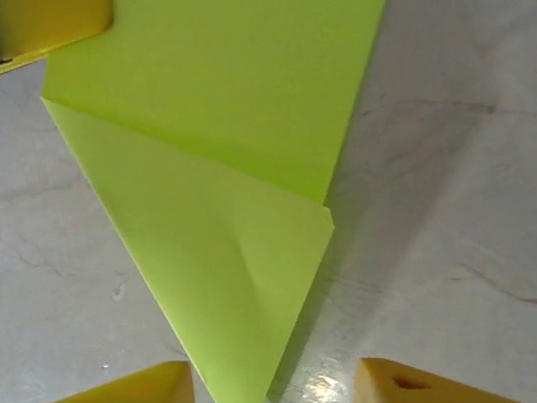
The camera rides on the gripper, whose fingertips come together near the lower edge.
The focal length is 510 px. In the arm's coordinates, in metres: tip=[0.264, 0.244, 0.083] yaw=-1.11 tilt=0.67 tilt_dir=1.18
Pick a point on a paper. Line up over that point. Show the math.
Paper: pixel (233, 30)
Going straight down, the gripper lands at: (380, 314)
Error right in the picture: about -0.042 m
Error up in the picture: about 0.091 m
Picture right, in the arm's axes = (cos(yaw), sin(yaw)) = (cos(-1.11), sin(-1.11)) = (0.445, -0.896)
Picture up, in the arm's axes = (-sin(yaw), cos(yaw)) = (0.896, 0.445)
Move = error right * picture right + error up * picture up = -0.042 * (0.445, -0.896) + 0.091 * (0.896, 0.445) = (0.063, 0.078) m
New position = tip + move = (0.264, 0.244) + (0.063, 0.078) = (0.327, 0.322) m
Distance to move = sqrt(0.063^2 + 0.078^2) = 0.100 m
Lined up to begin with (within 0.02 m)? 0.100 >= 0.02, so no
